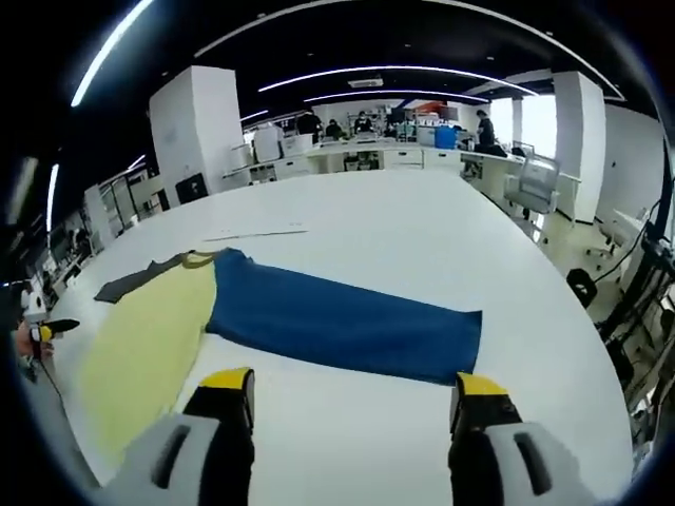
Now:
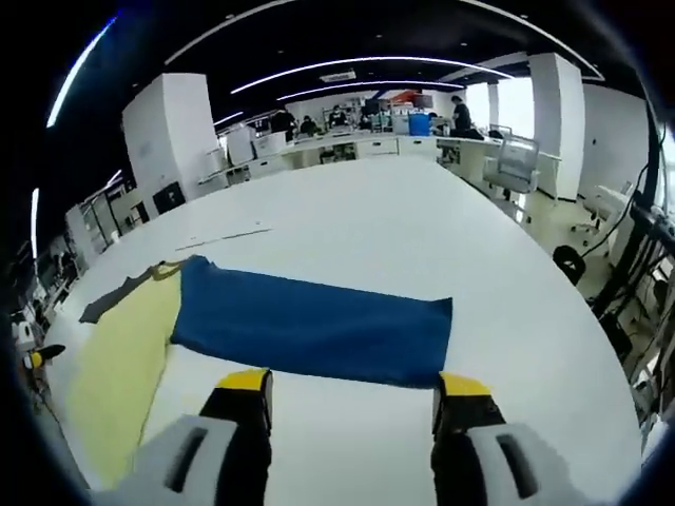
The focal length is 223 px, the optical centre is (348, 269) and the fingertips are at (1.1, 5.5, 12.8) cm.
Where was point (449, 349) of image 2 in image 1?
[478, 356]
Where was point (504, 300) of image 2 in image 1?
[523, 316]
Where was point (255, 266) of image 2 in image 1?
[293, 264]
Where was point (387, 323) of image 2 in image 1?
[423, 328]
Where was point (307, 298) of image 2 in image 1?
[345, 300]
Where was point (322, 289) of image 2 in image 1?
[360, 292]
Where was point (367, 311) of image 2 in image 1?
[402, 316]
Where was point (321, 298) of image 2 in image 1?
[358, 301]
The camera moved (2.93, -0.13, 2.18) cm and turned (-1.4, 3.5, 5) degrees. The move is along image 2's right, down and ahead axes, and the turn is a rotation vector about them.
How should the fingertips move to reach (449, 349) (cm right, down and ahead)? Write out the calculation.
Same point in image 1: (478, 356)
Lens distortion: too large to triangulate
Depth by eye ≈ 15.9 cm
Right of the camera ≈ 8.1 cm
Down from the camera ≈ 6.5 cm
Offset = (right, down, depth) − fingertips = (8.1, 6.5, 15.9) − (1.1, 5.5, 12.8) = (7.0, 1.0, 3.1) cm
Between the fingers? no
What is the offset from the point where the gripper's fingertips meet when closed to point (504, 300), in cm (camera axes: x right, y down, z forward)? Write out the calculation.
Same point in image 1: (523, 316)
Lens distortion: too large to triangulate
Depth by eye ≈ 18.4 cm
Right of the camera ≈ 15.7 cm
Down from the camera ≈ 3.2 cm
Offset = (right, down, depth) − fingertips = (15.7, 3.2, 18.4) − (1.1, 5.5, 12.8) = (14.6, -2.3, 5.6) cm
Between the fingers? no
